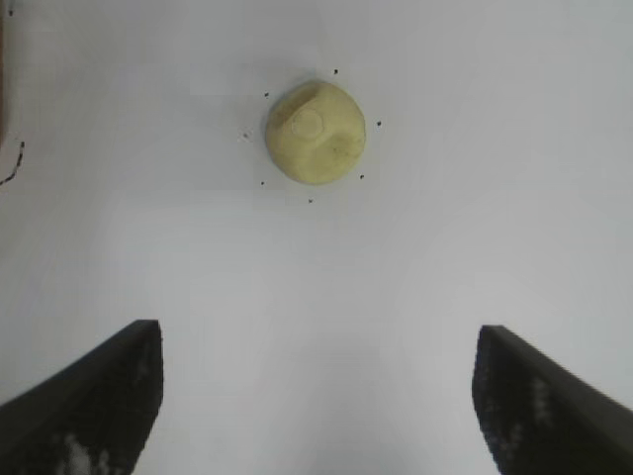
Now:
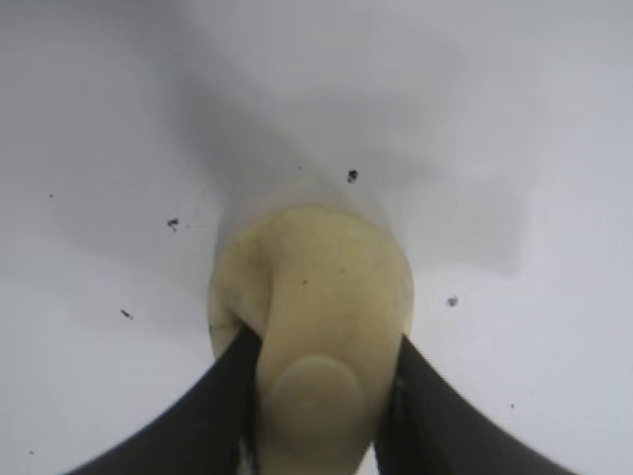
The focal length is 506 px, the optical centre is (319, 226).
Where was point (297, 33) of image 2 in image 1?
[312, 23]
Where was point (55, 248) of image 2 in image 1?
[217, 111]
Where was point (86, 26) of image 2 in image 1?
[236, 25]
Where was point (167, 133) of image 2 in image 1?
[263, 62]
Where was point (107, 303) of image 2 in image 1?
[236, 135]
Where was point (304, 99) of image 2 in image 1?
[315, 47]
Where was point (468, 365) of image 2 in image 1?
[389, 158]
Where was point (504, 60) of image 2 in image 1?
[390, 29]
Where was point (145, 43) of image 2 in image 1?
[257, 29]
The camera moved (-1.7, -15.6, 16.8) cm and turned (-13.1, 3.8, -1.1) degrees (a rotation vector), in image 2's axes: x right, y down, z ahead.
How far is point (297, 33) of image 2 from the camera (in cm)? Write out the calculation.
In image 1: (312, 23)
Lens distortion: small
With the camera's turn undone = (312, 23) rotated by (13.1, -3.8, 1.1) degrees = (281, -129)
Parallax in y = -129 − 33 = -162 px
Pixels from centre = -129 − 226 = -355 px
Depth = (focal length × move down − pixels from centre × move ahead) / parallax = (506 × (-15.6) − (-355) × 16.8) / (-162) = (-7893.6 − (-5964)) / (-162) = -1929.6 / (-162) = 11.9 cm
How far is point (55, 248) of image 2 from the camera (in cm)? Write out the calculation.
In image 1: (217, 111)
Lens distortion: small
With the camera's turn undone = (217, 111) rotated by (13.1, -3.8, 1.1) degrees = (175, -26)
Parallax in y = -26 − 248 = -274 px
Pixels from centre = -26 − 226 = -252 px
Depth = (focal length × move down − pixels from centre × move ahead) / parallax = (506 × (-15.6) − (-252) × 16.8) / (-274) = (-7893.6 − (-4233.6)) / (-274) = -3660 / (-274) = 13.4 cm
